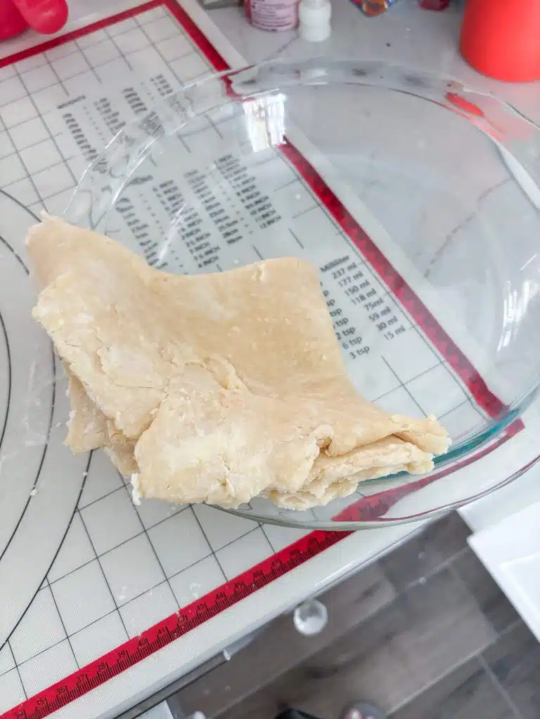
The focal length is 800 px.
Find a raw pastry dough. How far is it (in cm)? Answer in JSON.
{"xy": [212, 377], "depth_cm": 35.7}
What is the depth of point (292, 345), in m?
0.39
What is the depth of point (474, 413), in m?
0.41
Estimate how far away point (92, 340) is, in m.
0.33
